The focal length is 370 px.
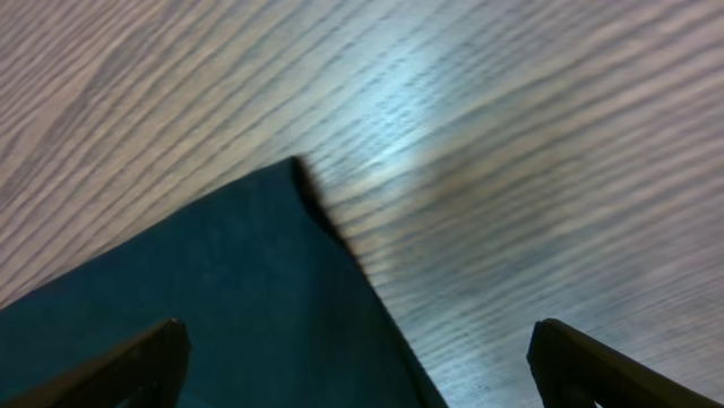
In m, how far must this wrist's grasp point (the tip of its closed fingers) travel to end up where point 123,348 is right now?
0.052

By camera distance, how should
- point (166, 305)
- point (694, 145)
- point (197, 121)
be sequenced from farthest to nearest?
point (166, 305) → point (197, 121) → point (694, 145)

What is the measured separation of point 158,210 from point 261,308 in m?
0.078

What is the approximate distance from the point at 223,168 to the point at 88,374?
0.137m

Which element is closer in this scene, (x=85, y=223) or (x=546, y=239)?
(x=546, y=239)

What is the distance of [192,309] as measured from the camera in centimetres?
20.7

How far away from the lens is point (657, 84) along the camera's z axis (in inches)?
5.69

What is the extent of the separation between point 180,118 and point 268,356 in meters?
0.135

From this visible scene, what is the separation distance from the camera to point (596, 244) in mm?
159

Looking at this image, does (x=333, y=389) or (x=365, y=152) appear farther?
(x=333, y=389)

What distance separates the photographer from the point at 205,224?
195mm

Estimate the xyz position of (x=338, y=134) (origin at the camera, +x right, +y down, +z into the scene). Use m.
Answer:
(-0.009, -0.032, 0.174)

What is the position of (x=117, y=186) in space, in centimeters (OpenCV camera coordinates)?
(-13.5, -0.9, 20.3)

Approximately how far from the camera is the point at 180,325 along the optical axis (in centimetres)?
9.3

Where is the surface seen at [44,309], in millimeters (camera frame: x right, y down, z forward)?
(-197, 67, 228)

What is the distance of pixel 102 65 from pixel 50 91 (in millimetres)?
38

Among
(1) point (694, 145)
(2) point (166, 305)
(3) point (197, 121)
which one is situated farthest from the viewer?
(2) point (166, 305)

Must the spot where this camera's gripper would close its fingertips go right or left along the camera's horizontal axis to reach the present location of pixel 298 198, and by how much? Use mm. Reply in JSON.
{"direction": "left", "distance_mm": 29}

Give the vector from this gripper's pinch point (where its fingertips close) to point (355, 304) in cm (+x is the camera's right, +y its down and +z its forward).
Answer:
(-0.1, 1.7, 9.1)

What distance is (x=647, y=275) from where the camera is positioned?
0.156 meters

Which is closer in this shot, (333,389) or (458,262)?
(458,262)

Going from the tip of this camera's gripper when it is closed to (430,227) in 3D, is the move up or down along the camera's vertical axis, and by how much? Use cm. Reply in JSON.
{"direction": "up", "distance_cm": 2.3}

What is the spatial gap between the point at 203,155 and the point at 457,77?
13.1cm

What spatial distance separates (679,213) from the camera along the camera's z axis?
0.150 m

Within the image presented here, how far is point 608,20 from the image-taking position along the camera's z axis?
144 mm

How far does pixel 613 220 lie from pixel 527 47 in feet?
0.269

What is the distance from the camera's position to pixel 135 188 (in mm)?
201
